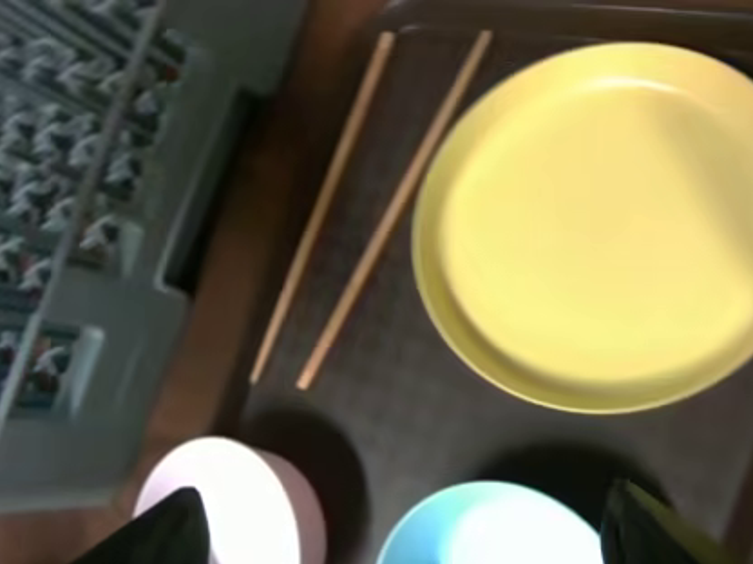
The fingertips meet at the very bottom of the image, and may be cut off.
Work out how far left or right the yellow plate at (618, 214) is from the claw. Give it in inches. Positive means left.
-4.4
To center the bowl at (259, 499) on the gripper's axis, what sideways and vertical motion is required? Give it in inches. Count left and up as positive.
[3.2, -6.9]
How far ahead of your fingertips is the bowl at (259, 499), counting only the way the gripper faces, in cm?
20.7
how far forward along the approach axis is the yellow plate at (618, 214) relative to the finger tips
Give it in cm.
22.3
